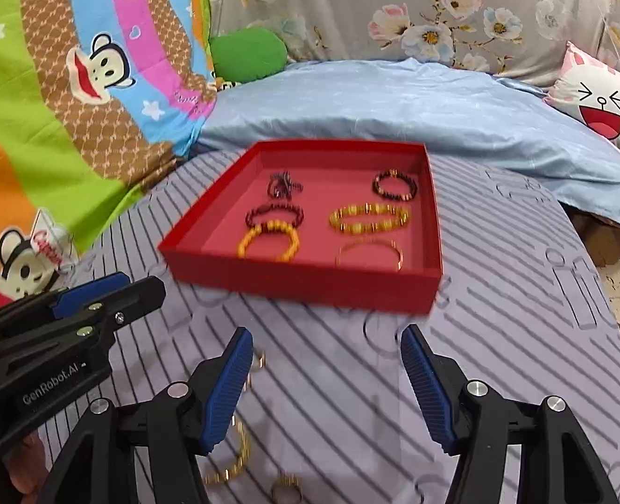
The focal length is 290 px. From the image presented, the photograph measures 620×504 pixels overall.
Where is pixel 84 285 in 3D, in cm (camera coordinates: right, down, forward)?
(-13.8, 1.9, 13.5)

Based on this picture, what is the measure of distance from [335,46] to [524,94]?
0.799m

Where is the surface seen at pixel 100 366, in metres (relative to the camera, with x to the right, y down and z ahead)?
(-0.076, 0.040, 0.077)

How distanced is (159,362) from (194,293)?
3.00 inches

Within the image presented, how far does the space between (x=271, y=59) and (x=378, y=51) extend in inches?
17.86

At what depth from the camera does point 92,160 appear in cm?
42.4

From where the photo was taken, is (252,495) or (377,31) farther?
(377,31)

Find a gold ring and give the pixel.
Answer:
(287,491)

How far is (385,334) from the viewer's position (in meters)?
0.206

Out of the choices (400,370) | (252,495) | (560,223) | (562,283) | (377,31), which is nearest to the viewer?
(252,495)

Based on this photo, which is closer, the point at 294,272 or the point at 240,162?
the point at 294,272

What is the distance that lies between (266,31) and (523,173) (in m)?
1.155

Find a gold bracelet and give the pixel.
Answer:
[231, 460]

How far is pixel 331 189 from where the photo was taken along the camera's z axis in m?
0.367

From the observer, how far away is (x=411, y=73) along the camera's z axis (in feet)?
2.737

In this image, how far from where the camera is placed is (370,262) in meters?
0.263

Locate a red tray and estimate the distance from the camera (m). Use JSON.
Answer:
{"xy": [297, 283], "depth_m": 0.220}

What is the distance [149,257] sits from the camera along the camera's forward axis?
313 millimetres

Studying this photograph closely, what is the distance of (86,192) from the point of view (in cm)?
39.4

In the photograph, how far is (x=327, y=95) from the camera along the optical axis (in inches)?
25.61
